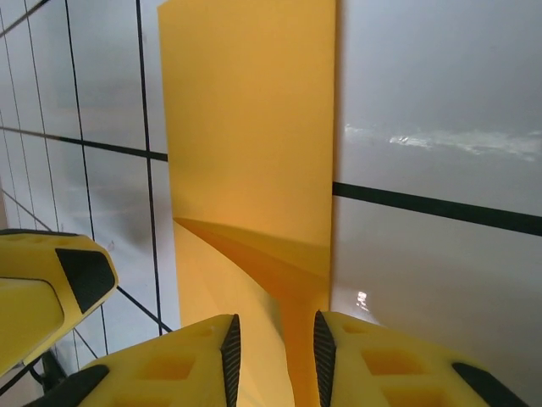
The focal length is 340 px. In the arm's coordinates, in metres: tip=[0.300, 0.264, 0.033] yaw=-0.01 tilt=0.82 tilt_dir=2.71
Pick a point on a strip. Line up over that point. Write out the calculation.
Strip: at (480, 215)
Spot straight below the gripper: (324, 304)
Offset right in the picture ≈ 0.043 m
Offset up in the picture ≈ 0.033 m
Picture right, in the arm's axes = (cos(yaw), sin(yaw)) = (cos(-0.01), sin(-0.01)) = (1.000, -0.010)
Picture up, in the arm's axes = (-sin(yaw), cos(yaw)) = (0.010, 1.000)
Move = offset right × picture right + offset up × picture up = 0.043 × (1.000, -0.010) + 0.033 × (0.010, 1.000) = (0.043, 0.033) m
New position = tip + move = (0.300, 0.264) + (0.043, 0.033) = (0.343, 0.297) m
Length of the move = √(0.043² + 0.033²) = 0.054 m
Lined up to begin with (within 0.02 m)? 0.054 ≥ 0.02, so no
